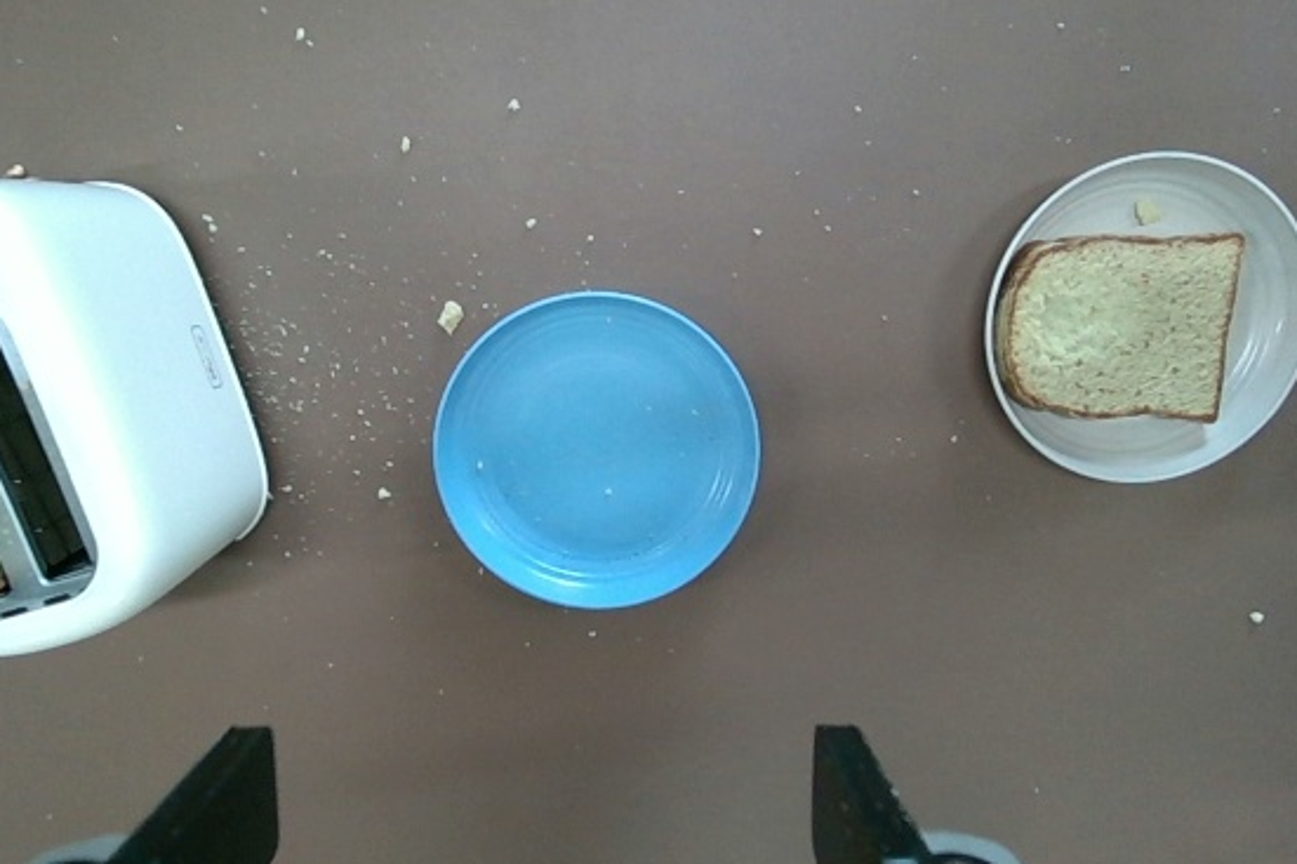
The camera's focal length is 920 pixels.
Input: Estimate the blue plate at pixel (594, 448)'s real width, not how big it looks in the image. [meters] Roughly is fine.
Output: 0.20 meters
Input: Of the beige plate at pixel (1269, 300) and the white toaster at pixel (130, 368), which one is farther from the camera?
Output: the beige plate
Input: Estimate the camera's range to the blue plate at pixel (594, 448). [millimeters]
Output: 571 millimeters
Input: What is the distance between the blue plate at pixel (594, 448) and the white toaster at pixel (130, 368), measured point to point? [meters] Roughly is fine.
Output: 0.26 meters
